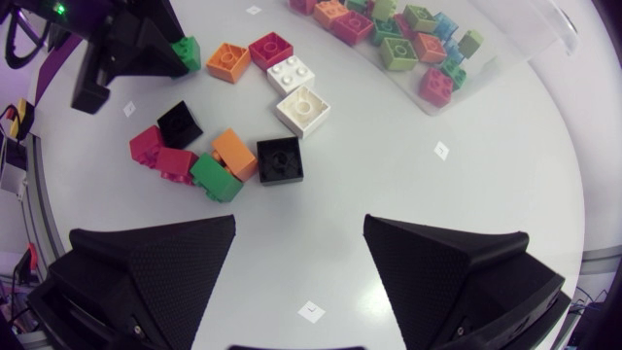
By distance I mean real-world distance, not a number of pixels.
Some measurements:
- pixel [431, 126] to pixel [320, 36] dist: 15.8 centimetres.
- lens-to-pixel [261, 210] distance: 17.4 centimetres.
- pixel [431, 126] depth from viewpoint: 20.0 centimetres.
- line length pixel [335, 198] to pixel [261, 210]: 6.1 centimetres.
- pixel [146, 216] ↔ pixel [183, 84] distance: 14.1 centimetres.
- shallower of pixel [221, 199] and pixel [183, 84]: Pixel [221, 199].
